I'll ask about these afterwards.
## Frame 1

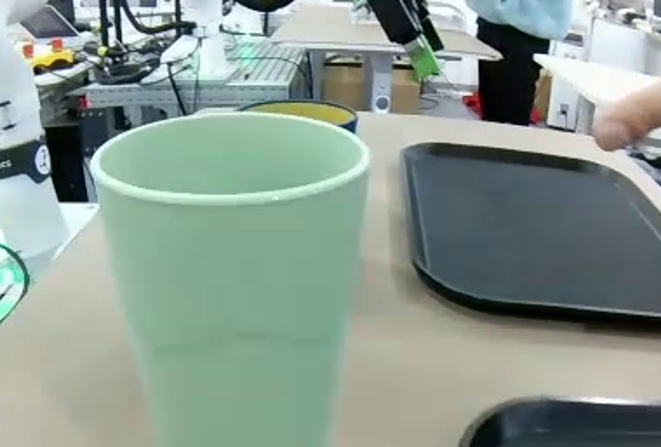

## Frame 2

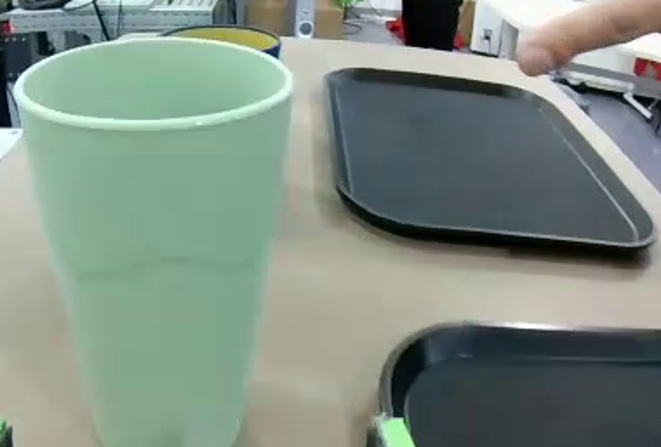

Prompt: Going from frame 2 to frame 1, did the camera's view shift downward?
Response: No.

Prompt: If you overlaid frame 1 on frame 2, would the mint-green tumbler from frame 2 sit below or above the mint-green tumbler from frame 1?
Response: Above.

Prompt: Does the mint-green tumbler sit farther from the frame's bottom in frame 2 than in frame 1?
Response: Yes.

